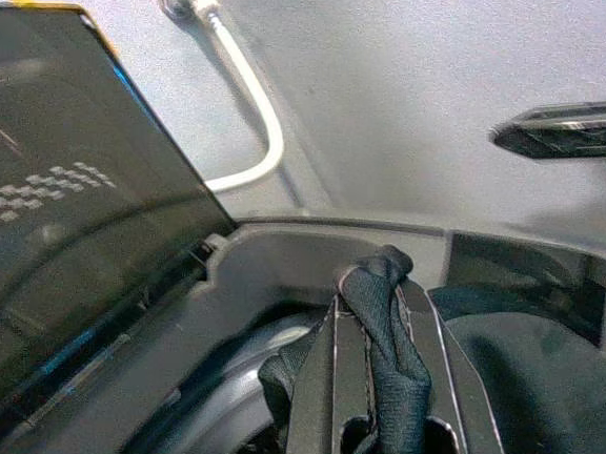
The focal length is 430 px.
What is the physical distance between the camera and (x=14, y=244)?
0.368m

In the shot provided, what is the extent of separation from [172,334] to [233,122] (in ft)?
1.386

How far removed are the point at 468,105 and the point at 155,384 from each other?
0.537 m

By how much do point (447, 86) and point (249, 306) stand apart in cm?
41.7

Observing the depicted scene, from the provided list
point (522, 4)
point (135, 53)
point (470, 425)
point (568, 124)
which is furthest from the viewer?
point (135, 53)

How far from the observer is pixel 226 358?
1.556ft

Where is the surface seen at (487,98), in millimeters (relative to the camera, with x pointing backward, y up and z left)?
(-583, 179, -256)

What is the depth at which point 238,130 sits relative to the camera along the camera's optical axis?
744 mm

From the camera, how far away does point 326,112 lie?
767 mm

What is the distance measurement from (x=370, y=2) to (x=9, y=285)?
0.562 metres

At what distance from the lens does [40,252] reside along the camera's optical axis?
381mm

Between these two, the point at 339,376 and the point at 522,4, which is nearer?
the point at 339,376

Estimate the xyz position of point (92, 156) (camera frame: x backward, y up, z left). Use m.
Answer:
(-0.410, 0.067, 0.199)

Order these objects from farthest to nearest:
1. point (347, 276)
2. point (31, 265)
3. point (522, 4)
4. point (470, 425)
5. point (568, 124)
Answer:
point (522, 4) → point (31, 265) → point (568, 124) → point (347, 276) → point (470, 425)

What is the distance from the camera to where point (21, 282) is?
0.371 metres

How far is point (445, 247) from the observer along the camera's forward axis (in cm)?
30.4

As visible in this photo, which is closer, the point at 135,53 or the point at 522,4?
the point at 522,4

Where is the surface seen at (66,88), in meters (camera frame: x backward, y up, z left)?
(-0.400, 0.127, 0.217)

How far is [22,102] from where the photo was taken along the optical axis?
37.7 centimetres

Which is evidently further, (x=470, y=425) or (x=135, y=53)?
(x=135, y=53)

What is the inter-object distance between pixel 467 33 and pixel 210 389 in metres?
0.545

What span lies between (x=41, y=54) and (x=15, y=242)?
0.169 meters

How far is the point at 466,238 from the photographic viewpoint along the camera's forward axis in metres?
0.298
